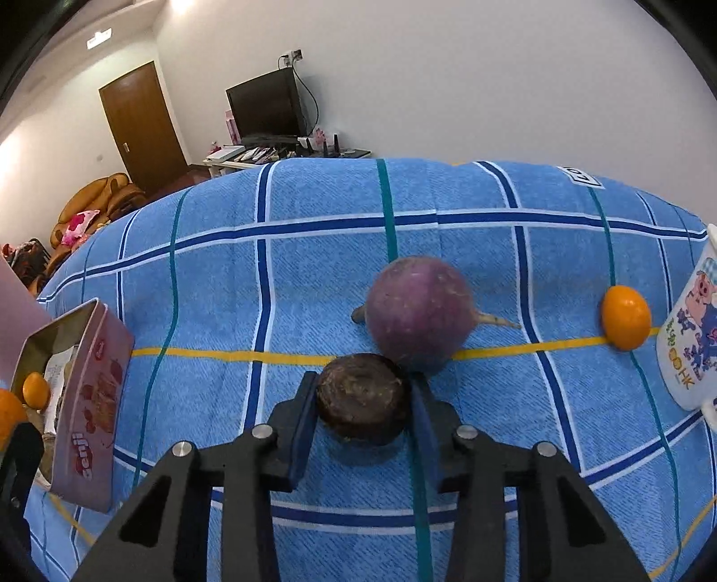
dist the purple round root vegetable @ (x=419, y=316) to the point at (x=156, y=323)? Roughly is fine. Measured in 3D, the distance from the purple round root vegetable @ (x=419, y=316) to the point at (x=156, y=323) is 8 in.
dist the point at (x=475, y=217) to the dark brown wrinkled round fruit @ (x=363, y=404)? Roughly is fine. Measured in 3D, the distance from the point at (x=475, y=217) to the dark brown wrinkled round fruit @ (x=363, y=404) is 5 in.
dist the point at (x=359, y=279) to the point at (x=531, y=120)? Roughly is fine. Measured in 3D, the distance from the point at (x=359, y=279) to the point at (x=531, y=120) is 41 in.
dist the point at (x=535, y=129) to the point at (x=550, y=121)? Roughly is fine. Measured in 3D, the distance from the point at (x=535, y=129) to the point at (x=550, y=121) is 3 in.
